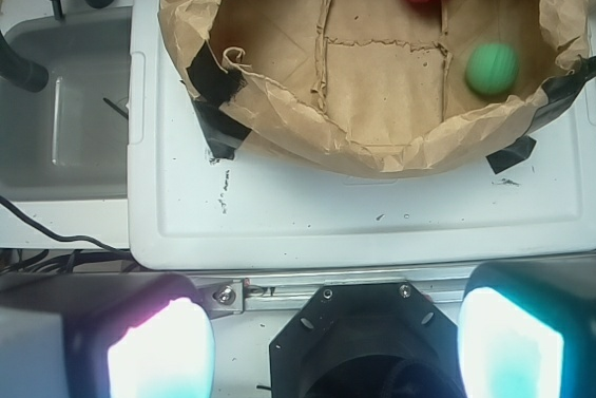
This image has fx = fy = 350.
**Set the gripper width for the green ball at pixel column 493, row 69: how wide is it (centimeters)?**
4.3 centimeters

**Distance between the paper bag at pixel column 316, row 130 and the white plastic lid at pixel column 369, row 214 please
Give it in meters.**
0.135 meters

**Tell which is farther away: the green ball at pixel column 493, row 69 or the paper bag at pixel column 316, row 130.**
the green ball

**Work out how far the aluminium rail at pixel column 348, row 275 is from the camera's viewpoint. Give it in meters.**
0.297 meters

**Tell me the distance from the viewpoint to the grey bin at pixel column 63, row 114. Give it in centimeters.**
33.0 centimeters

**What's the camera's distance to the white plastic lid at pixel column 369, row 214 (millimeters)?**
298 millimeters

